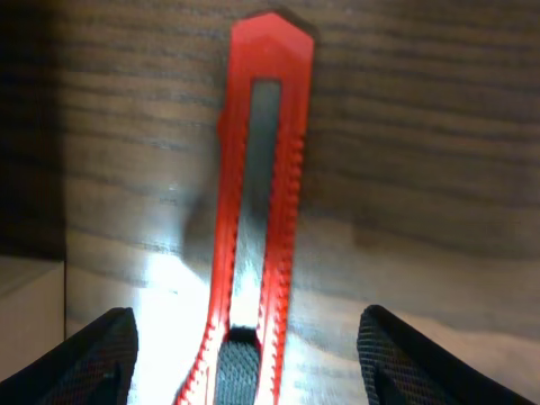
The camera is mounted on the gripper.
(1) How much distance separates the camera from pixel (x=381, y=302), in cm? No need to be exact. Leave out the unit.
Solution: 12
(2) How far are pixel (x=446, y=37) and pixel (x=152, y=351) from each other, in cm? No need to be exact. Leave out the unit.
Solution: 14
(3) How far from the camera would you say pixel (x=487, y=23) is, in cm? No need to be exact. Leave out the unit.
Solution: 11
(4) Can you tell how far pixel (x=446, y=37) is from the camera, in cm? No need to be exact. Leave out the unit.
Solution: 11
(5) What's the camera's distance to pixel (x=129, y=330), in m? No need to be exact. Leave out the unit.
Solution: 0.10
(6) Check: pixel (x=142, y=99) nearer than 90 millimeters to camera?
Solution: No.
